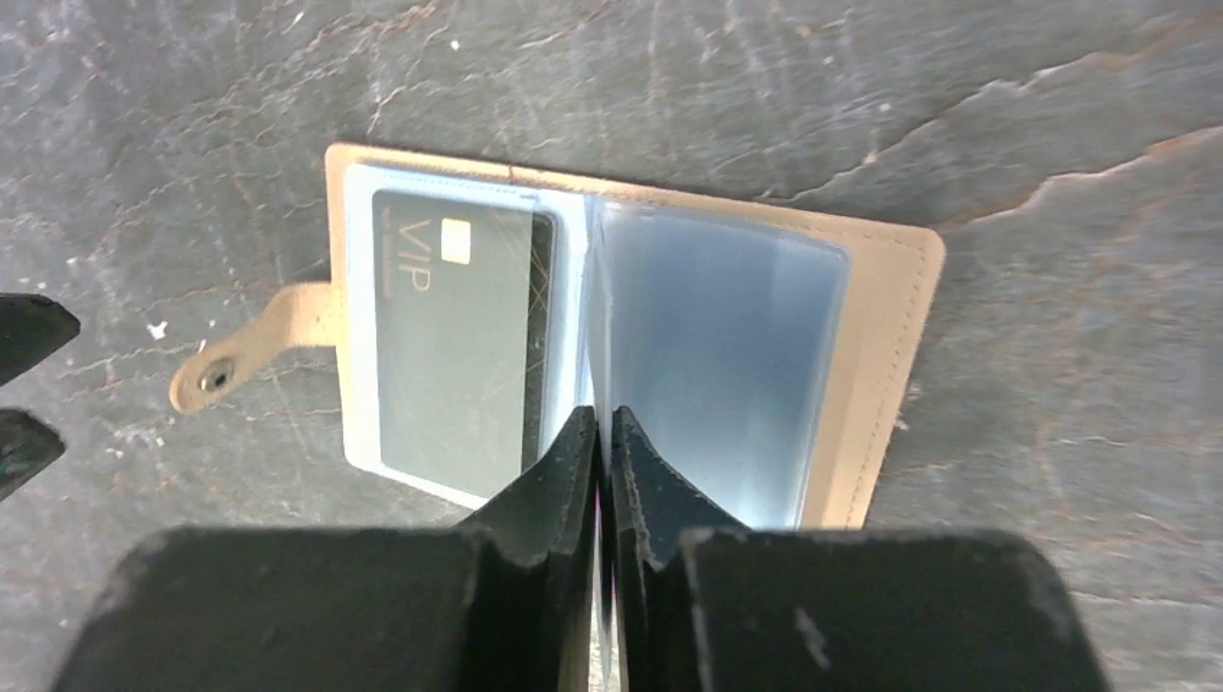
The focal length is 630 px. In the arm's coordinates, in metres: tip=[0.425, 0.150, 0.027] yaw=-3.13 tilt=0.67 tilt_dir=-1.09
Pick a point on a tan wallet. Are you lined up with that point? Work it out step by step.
Tan wallet: pixel (897, 253)
Spot straight below the gripper: (626, 391)
Gap right in the image ~ 0.061 m
Gap up in the image ~ 0.040 m
Image right, in the arm's axes = (cos(yaw), sin(yaw)) = (cos(-3.13), sin(-3.13)) = (-1.000, -0.012)
Image up, in the arm's axes = (-sin(yaw), cos(yaw)) = (0.012, -1.000)
Move = gap right * image right + gap up * image up = 0.061 * (-1.000, -0.012) + 0.040 * (0.012, -1.000) = (-0.061, -0.041) m
Goal = tip + move = (0.425, 0.150) + (-0.061, -0.041) = (0.364, 0.109) m
Distance to move = sqrt((-0.061)**2 + (-0.041)**2) = 0.073 m
Lined up (within 0.02 m)? 0.073 >= 0.02, so no
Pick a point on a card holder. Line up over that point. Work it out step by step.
Card holder: pixel (864, 316)
Spot straight below the gripper: (626, 391)
Gap right in the image ~ 0.056 m
Gap up in the image ~ 0.025 m
Image right, in the arm's axes = (cos(yaw), sin(yaw)) = (cos(-3.13), sin(-3.13)) = (-1.000, -0.012)
Image up, in the arm's axes = (-sin(yaw), cos(yaw)) = (0.012, -1.000)
Move = gap right * image right + gap up * image up = 0.056 * (-1.000, -0.012) + 0.025 * (0.012, -1.000) = (-0.056, -0.026) m
Goal = tip + move = (0.425, 0.150) + (-0.056, -0.026) = (0.369, 0.124) m
Distance to move = sqrt((-0.056)**2 + (-0.026)**2) = 0.062 m
Lined up before the move (within 0.02 m)? 0.062 >= 0.02, so no
